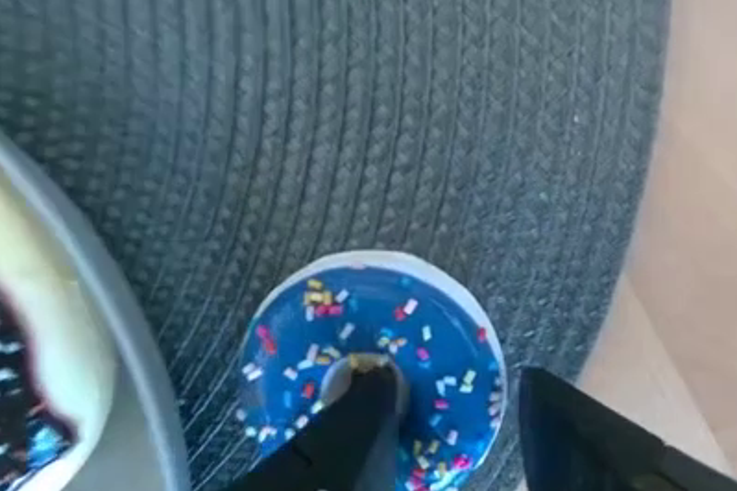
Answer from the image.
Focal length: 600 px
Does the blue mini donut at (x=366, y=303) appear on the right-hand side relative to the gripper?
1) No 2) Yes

1

